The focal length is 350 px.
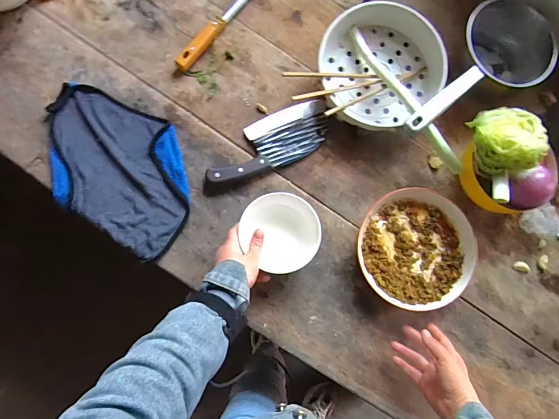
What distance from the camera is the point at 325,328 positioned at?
0.59 metres

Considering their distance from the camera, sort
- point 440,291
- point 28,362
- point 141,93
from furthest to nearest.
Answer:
point 28,362, point 141,93, point 440,291

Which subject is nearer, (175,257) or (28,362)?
(175,257)

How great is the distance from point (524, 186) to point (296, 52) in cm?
46.1

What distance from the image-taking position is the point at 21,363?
1352 mm

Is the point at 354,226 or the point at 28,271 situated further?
the point at 28,271

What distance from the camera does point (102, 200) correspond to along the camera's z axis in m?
0.62

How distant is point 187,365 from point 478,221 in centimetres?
55.4

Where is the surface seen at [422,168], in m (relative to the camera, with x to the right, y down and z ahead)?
(0.267, -0.075, 0.649)

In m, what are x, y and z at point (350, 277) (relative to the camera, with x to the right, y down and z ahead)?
(0.127, 0.122, 0.616)

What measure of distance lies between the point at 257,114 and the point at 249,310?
0.35 m

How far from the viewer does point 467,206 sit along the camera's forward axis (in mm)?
634

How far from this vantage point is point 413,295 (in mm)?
590

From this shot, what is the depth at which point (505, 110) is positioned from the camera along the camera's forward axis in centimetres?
55.2

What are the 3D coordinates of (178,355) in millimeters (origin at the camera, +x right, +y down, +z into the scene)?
(-109, 160, 382)

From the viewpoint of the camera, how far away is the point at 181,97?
2.153 ft

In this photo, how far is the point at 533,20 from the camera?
2.036 ft

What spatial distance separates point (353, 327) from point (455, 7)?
2.158 feet

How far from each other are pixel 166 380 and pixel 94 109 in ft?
1.62

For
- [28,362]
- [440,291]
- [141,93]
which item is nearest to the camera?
[440,291]

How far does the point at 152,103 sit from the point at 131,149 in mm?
91

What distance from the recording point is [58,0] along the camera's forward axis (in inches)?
26.94
